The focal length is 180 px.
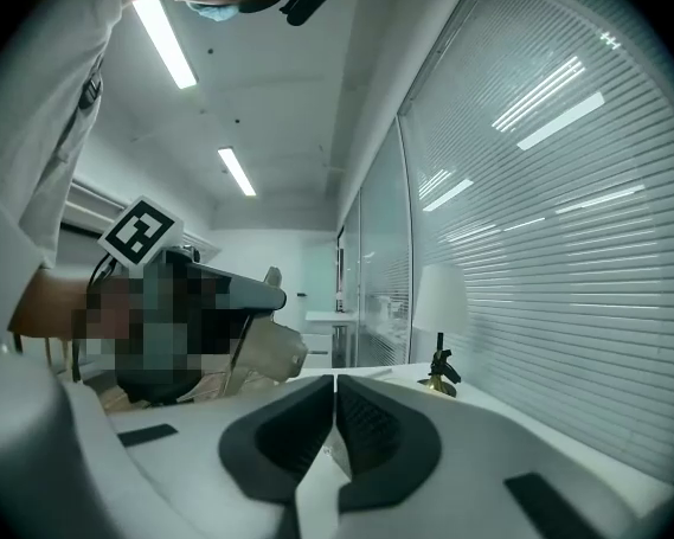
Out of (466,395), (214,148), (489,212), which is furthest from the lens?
(214,148)

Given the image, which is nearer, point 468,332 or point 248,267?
point 468,332

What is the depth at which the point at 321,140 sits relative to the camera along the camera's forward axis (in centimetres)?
259.8

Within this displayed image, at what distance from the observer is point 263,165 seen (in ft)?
10.02

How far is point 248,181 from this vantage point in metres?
2.71

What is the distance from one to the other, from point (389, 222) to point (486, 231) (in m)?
0.85

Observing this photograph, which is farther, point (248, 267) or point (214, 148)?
point (248, 267)

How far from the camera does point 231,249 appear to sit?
150.32 inches

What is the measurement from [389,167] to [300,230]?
3.05 metres

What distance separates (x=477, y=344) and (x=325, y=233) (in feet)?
12.74

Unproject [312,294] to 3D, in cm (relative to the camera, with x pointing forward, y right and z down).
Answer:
(392.1, -55.4, 55.3)

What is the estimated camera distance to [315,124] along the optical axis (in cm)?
229.7

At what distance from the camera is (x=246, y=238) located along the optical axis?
3.90 m

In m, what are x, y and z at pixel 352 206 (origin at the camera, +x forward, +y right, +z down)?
(2.639, 0.233, -0.948)

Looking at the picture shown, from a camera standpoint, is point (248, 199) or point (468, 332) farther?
point (248, 199)

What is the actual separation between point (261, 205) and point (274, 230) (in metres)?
0.74

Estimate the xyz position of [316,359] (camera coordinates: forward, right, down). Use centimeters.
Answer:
(102.7, -12.5, 56.0)

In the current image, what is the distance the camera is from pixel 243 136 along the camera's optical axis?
234.5 centimetres

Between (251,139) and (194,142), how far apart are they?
1.00 m

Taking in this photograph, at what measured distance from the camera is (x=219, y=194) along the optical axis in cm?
370.6

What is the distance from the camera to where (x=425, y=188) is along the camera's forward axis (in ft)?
2.77

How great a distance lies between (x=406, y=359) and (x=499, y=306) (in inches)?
23.76

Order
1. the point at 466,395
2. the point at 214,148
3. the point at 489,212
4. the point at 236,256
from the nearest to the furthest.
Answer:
the point at 466,395
the point at 489,212
the point at 214,148
the point at 236,256
